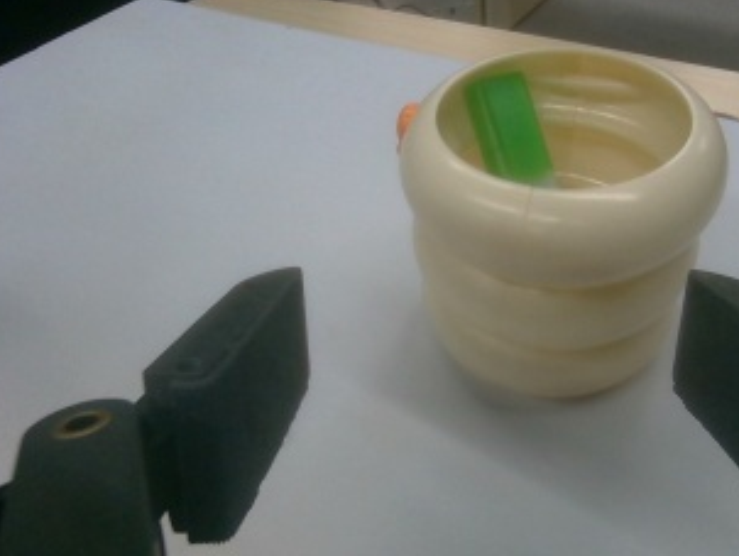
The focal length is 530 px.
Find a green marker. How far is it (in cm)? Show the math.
Location: (500, 108)
Edges: (480, 143), (539, 125)
Size in pixels = √((539 - 480)² + (143 - 125)²) = 62 px
True size ≈ 2.3 cm
Depth = focal length · true size / size in pixels = 530 · 2.3 / 62 = 19.7 cm
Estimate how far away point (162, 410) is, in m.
0.064
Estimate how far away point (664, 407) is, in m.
0.201
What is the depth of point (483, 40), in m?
0.450
